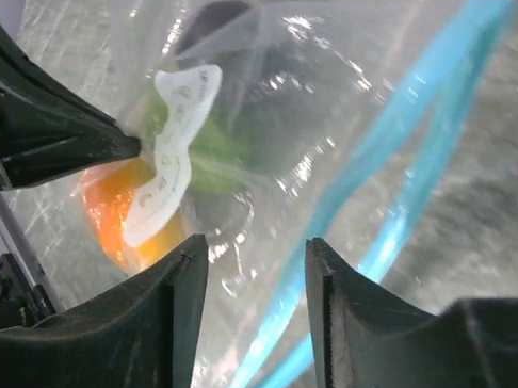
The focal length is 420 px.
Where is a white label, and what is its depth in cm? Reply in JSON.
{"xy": [187, 92], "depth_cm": 23.3}
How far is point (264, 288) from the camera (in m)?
0.27
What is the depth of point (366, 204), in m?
0.23
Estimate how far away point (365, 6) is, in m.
0.23
